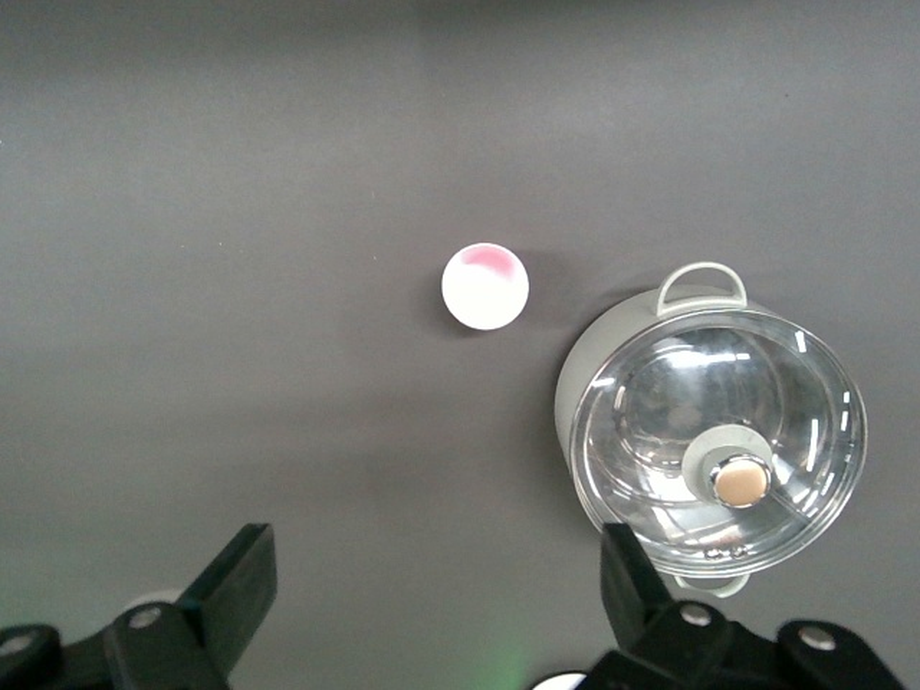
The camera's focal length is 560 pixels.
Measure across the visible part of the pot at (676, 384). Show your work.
True size ≈ 26.2 cm
Opposite edges: (583, 333), (825, 528)
Apparent size = sqrt((825 - 583)^2 + (528 - 333)^2) = 311 px
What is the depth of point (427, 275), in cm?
57.0
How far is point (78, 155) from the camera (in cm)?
56.3
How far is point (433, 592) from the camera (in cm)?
65.6
